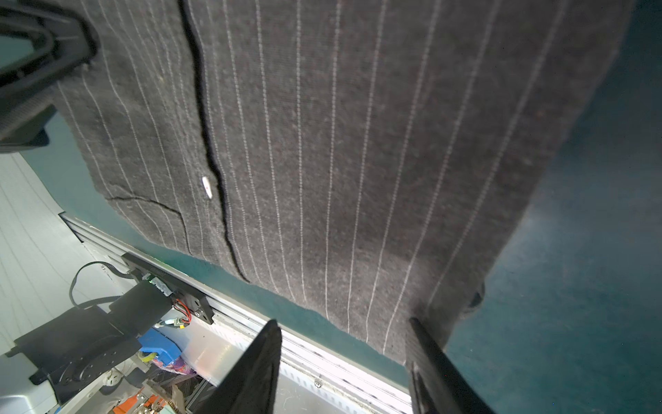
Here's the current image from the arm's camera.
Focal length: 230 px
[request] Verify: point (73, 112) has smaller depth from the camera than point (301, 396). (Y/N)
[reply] Y
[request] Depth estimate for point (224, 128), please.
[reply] It's about 4.1 inches away.
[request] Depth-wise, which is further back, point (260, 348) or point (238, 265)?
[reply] The more distant is point (238, 265).
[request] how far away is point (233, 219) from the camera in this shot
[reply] Looks like 5.6 inches.
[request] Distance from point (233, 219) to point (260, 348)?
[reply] Roughly 3.3 inches.
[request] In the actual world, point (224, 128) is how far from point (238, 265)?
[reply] My estimate is 3.9 inches.
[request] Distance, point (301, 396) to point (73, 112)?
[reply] approx 17.2 inches
